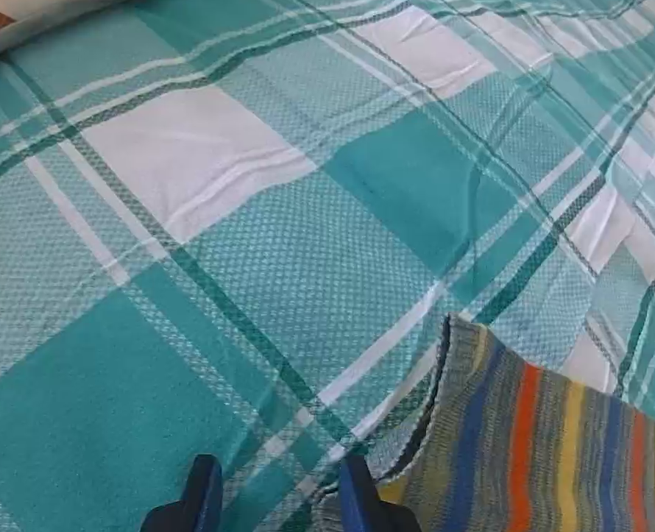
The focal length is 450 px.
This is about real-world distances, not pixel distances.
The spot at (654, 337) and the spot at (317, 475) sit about 224 mm from each other.
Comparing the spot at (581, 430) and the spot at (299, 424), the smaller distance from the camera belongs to the spot at (299, 424).
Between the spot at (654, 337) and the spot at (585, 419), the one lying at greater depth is the spot at (654, 337).
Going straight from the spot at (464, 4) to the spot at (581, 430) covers 375 mm.
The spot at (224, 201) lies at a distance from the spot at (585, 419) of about 176 mm.
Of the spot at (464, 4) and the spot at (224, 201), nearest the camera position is the spot at (224, 201).
